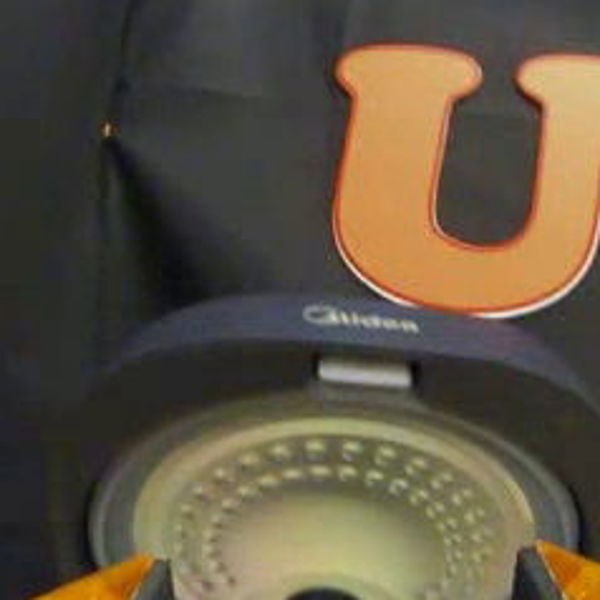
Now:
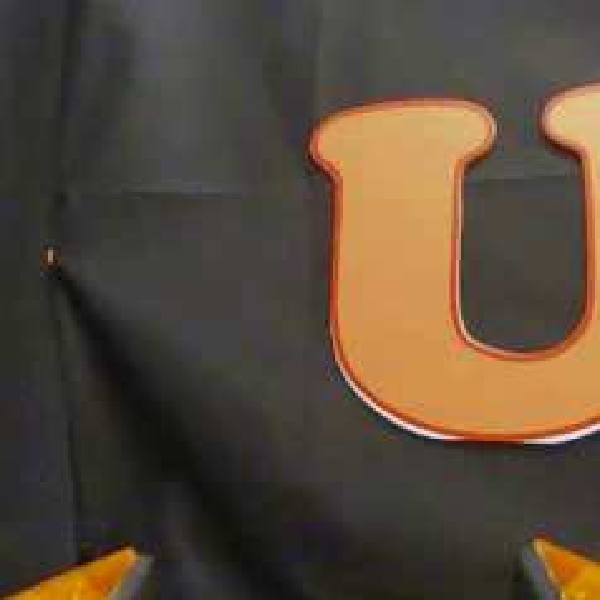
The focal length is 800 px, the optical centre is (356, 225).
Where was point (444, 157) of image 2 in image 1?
[439, 92]
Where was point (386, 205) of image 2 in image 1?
[389, 122]
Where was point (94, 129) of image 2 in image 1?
[156, 37]
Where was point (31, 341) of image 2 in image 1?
[75, 203]
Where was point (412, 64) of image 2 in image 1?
[423, 17]
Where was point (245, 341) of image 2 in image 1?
[259, 216]
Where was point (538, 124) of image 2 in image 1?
[514, 78]
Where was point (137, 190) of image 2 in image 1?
[187, 89]
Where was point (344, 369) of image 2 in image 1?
[336, 240]
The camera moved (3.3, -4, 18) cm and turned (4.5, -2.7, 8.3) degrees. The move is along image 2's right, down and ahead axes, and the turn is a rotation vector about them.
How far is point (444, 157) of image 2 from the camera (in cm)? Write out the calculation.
Same point in image 1: (439, 92)
Lens distortion: too large to triangulate
Depth ≈ 57.7 cm
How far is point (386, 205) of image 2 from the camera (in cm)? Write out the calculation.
Same point in image 1: (389, 122)
Lens distortion: too large to triangulate
Depth ≈ 59.1 cm
